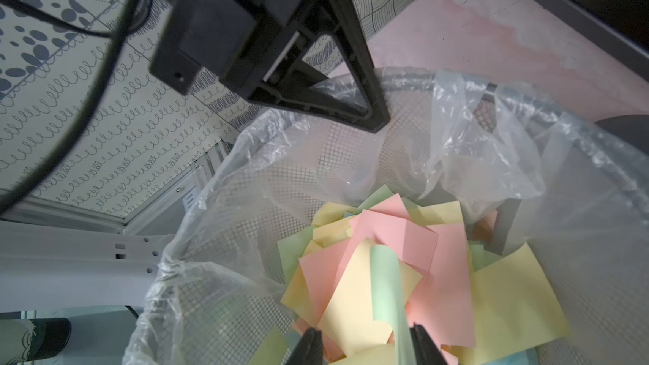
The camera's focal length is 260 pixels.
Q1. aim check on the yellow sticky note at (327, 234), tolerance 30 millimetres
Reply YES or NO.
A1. NO

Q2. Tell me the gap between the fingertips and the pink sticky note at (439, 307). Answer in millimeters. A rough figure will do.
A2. 109 millimetres

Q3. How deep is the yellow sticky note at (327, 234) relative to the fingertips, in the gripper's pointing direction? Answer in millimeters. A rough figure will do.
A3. 132 millimetres

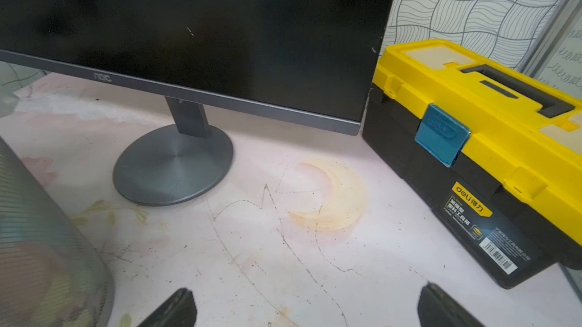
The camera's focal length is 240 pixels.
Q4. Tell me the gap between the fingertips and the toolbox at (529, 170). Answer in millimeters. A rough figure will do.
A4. 278 millimetres

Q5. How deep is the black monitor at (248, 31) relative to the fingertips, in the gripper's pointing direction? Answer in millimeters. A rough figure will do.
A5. 182 millimetres

